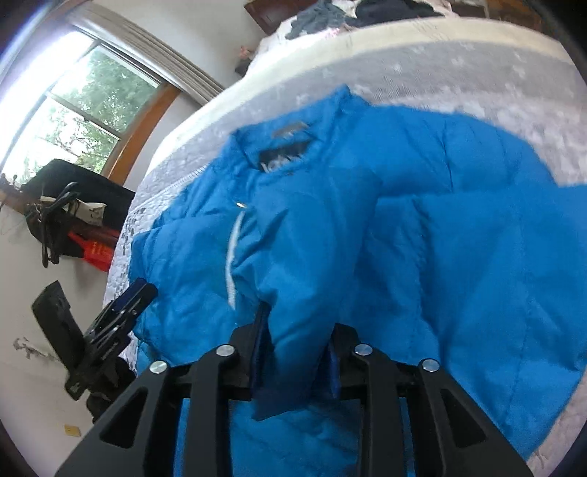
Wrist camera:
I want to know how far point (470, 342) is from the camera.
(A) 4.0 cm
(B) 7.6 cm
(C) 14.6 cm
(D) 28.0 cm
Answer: B
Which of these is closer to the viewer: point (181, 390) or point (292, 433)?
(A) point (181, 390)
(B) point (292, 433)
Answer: A
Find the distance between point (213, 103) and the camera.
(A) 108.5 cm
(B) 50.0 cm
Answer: B
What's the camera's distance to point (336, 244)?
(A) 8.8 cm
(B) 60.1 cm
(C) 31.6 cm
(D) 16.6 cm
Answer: A
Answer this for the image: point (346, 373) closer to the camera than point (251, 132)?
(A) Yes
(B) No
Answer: A
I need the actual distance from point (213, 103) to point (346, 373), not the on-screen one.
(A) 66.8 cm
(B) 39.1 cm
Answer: A
